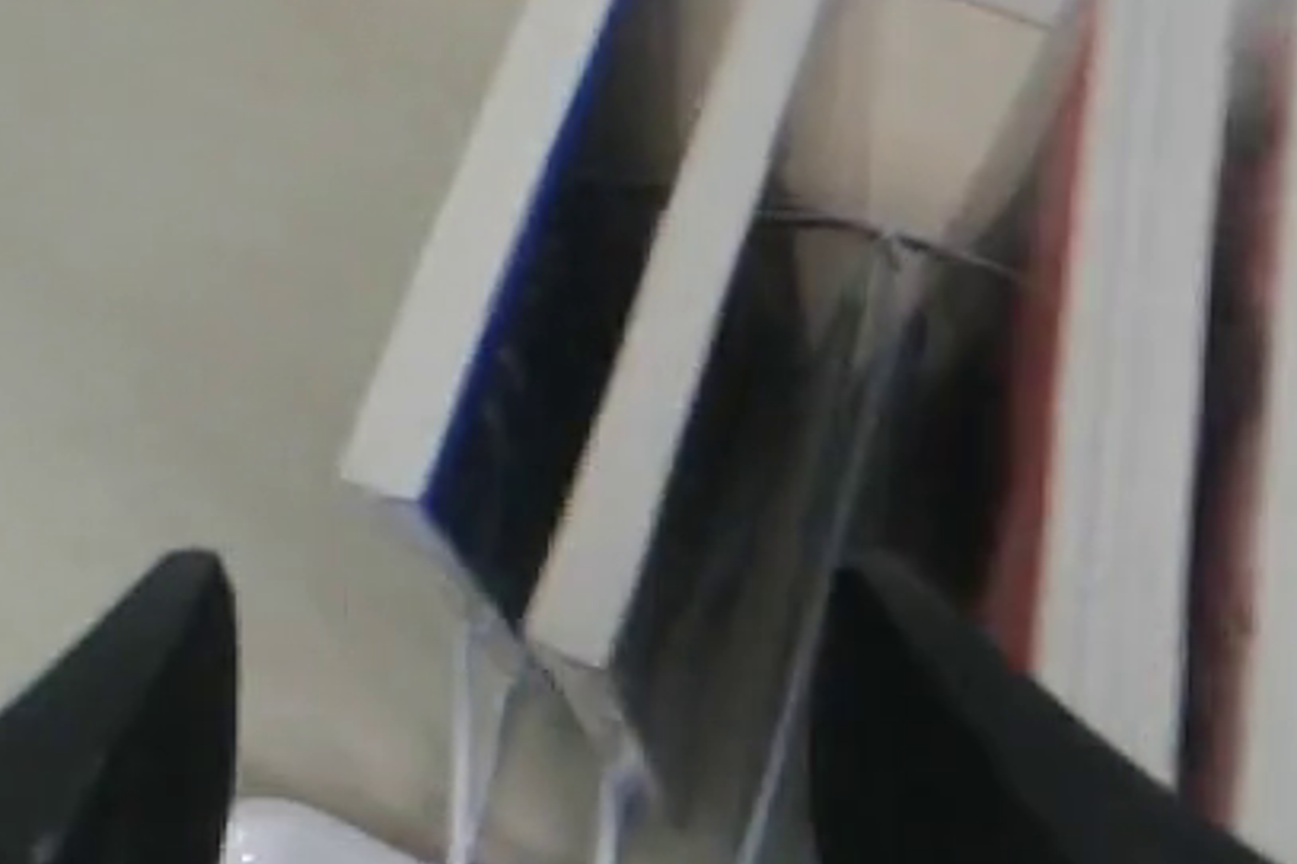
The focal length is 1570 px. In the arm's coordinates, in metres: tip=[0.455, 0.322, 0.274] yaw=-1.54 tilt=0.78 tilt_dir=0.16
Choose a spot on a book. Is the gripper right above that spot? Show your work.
Book: at (489, 384)
Spot straight below the gripper: (658, 858)
Gap right in the image ≈ -0.015 m
Gap up in the image ≈ 0.050 m
Image right, in the arm's axes = (cos(yaw), sin(yaw)) = (cos(-1.54), sin(-1.54)) = (0.031, -1.000)
Image up, in the arm's axes = (-sin(yaw), cos(yaw)) = (1.000, 0.031)
Move = gap right × image right + gap up × image up = -0.015 × (0.031, -1.000) + 0.050 × (1.000, 0.031) = (0.050, 0.017) m
Goal = tip + move = (0.455, 0.322) + (0.050, 0.017) = (0.505, 0.339) m
Length of the move = √(0.050² + 0.017²) = 0.053 m
Lined up (within 0.02 m)? 0.053 ≥ 0.02, so no
